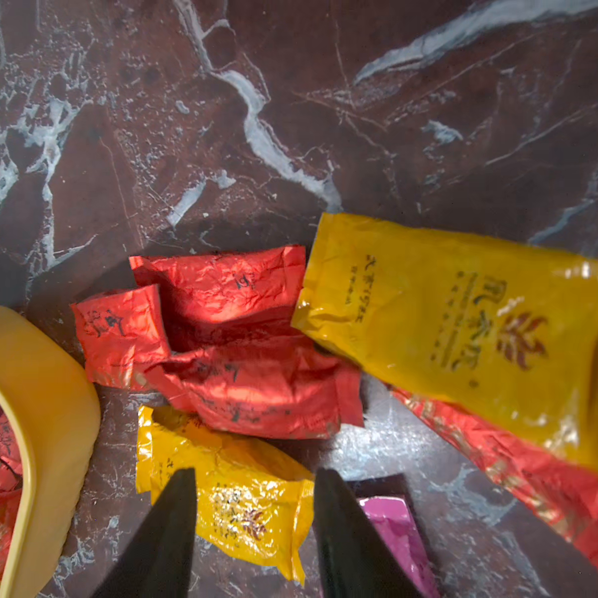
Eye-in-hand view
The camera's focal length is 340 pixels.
Q: What two moves in the plane normal to the approach direction would put the TCP in line with the smaller orange-yellow tea bag at (506, 329)?
A: Right by 7.3 centimetres / up by 3.5 centimetres.
Q: Given the gripper's current pointing direction, how far ahead of the fingertips is the smaller orange-yellow tea bag at (506, 329)?
A: 2.2 centimetres.
